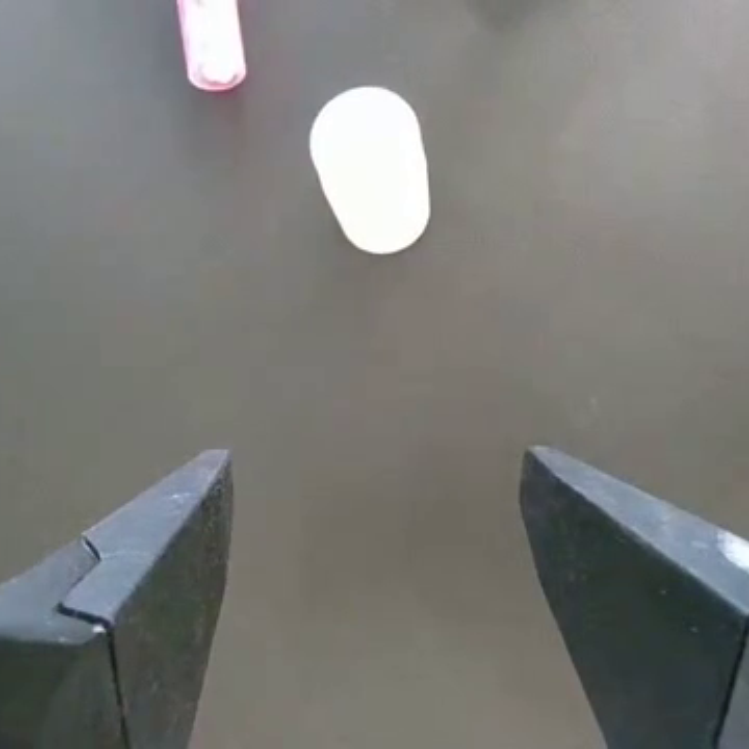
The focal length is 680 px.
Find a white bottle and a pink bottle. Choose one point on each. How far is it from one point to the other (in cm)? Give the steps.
White bottle: at (367, 148), depth ≈ 19.2 cm
Pink bottle: at (223, 63), depth ≈ 25.8 cm
Difference in the image plane ≈ 7.5 cm
Depth difference = 25.8 − 19.2 = 6.6 cm
Straight-line distance = √(difference in the image plane² + depth difference²) = √(7.5² + 6.6²) = 10.0 cm
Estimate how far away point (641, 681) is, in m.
0.078
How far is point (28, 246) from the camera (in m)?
0.278
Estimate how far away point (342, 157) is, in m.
0.196
